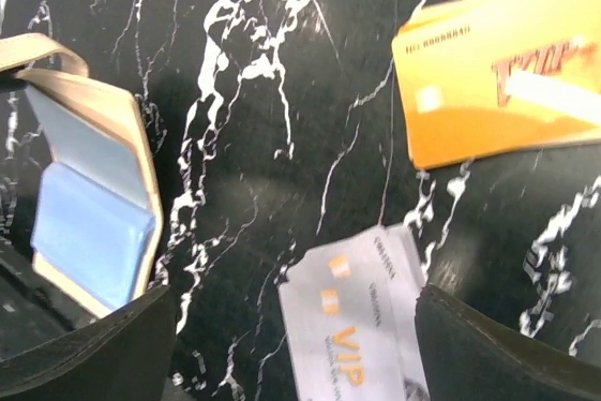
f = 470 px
my fingertips and the orange-yellow card at [531, 63]: how far apart? Tell me briefly. -> Distance from the claw tips to the orange-yellow card at [531, 63] is estimated at 11.7 cm.
